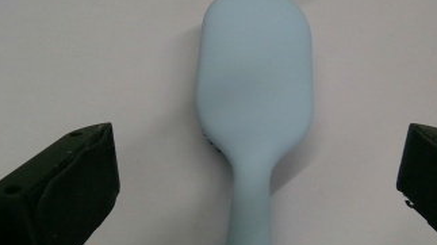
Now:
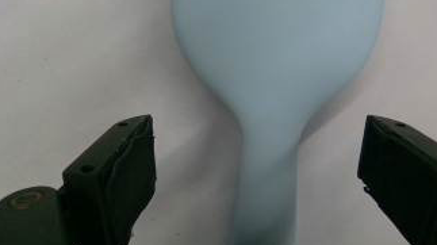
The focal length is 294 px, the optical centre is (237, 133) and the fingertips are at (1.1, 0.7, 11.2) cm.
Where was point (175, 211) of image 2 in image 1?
[179, 243]
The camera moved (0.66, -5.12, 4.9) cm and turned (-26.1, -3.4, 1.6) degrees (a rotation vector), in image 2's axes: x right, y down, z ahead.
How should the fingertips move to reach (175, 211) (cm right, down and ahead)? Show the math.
Match in image 1: (179, 243)
Lens distortion: small
With the camera's turn undone = (179, 243) rotated by (26.1, 3.4, -1.6) degrees = (201, 105)
Parallax in y = 105 − 211 = -106 px
Pixels from centre = 105 − 133 = -28 px
Depth = (focal length × move down − pixels from centre × move ahead) / parallax = (294 × (-5.12) − (-28) × 4.9) / (-106) = (-1505.28 − (-137.2)) / (-106) = -1368.08 / (-106) = 12.9 cm
Right of the camera = (x − centre x) × depth / focal length = (175 − 237) × 12.9 / 294 = -2.7 cm
Down from the camera = (y − centre y) × depth / focal length = (211 − 133) × 12.9 / 294 = 3.4 cm
Offset = (right, down, depth) − fingertips = (-2.7, 3.4, 12.9) − (1.1, 0.7, 11.2) = (-3.8, 2.7, 1.7) cm
Is that point where the fingertips would close? no
